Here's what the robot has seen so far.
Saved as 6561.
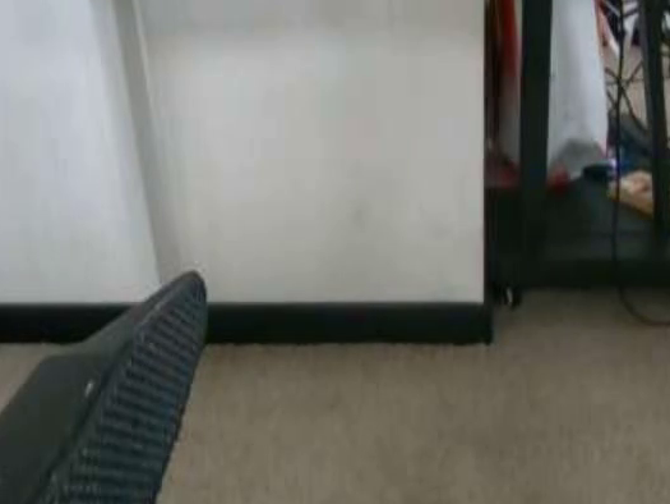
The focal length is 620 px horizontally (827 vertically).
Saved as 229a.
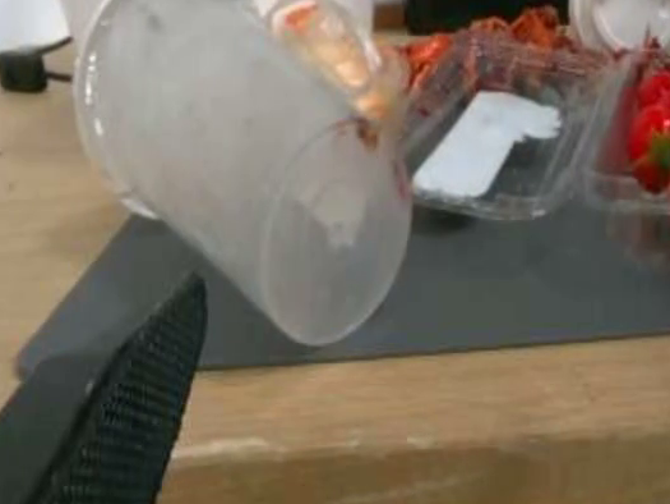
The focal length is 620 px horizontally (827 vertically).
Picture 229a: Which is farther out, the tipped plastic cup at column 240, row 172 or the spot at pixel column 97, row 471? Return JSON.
{"result": "tipped plastic cup at column 240, row 172"}
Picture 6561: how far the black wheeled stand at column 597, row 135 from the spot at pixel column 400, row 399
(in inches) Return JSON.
{"result_in": 19.8}
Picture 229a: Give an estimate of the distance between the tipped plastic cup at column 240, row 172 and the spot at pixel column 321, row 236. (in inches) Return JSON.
{"result_in": 1.1}
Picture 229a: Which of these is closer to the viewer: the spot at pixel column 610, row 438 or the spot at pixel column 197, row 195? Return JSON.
{"result": "spot at pixel column 610, row 438"}
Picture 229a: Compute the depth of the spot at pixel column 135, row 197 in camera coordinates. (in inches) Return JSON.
{"result_in": 10.6}
